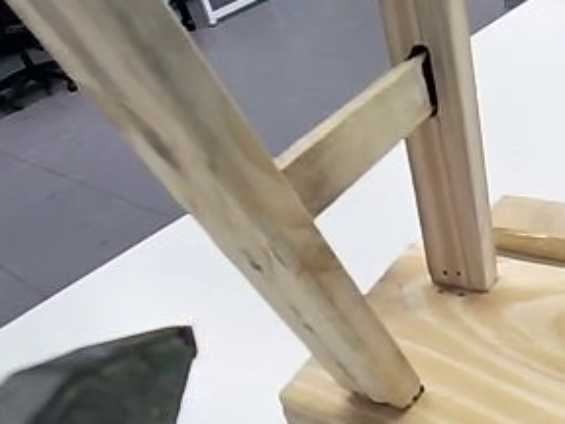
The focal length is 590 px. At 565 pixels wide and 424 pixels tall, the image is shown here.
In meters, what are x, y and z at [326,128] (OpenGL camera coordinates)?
(0.016, 0.028, -0.208)

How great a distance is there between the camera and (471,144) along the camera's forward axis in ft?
0.803

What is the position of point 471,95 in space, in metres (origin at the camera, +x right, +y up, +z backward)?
(0.075, 0.046, -0.237)

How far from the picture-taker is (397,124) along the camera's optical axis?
22.6cm

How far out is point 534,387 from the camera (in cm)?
22.0

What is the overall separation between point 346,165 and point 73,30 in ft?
0.307

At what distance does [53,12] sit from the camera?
0.500 ft

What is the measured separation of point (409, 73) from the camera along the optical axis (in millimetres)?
229

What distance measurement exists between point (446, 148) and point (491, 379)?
9.8 cm

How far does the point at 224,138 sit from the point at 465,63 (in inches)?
4.38

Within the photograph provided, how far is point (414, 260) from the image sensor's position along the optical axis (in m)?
0.318

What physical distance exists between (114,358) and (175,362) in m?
0.017

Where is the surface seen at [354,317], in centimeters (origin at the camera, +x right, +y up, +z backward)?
(2.5, -3.6, -20.3)

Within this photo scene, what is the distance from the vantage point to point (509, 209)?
335 millimetres

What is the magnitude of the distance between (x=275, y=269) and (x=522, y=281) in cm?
15.1

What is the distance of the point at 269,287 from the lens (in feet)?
0.668

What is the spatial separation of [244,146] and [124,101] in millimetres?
32

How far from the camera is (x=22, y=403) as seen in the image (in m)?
0.064
